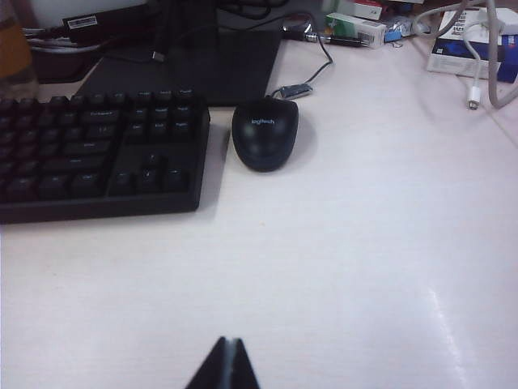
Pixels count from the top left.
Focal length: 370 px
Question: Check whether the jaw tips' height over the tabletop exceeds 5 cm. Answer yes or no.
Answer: yes

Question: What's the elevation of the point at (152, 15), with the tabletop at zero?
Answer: 4.8 cm

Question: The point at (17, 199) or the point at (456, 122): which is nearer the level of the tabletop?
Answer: the point at (456, 122)

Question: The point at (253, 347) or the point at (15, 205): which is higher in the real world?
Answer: the point at (15, 205)

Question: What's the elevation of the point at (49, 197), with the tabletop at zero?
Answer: 2.4 cm

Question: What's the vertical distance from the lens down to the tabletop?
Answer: 20.4 cm

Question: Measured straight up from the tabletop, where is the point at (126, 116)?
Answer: 3.7 cm

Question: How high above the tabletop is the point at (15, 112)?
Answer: 4.1 cm

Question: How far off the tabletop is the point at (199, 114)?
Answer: 3.4 cm

